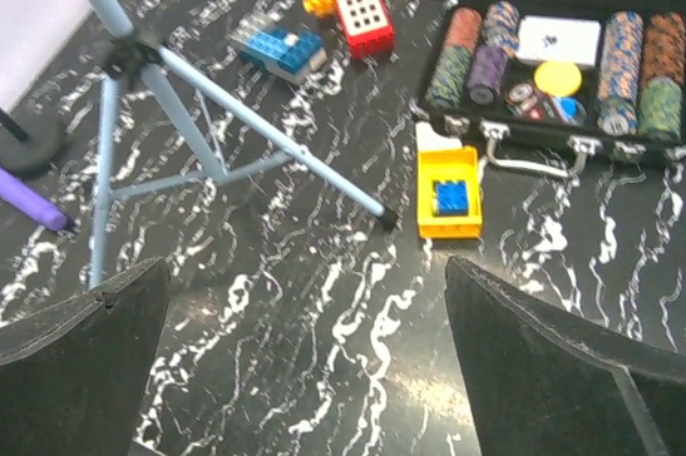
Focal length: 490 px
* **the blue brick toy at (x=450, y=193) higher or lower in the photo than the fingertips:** higher
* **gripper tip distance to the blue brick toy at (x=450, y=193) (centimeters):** 40.7
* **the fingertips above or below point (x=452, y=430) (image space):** above
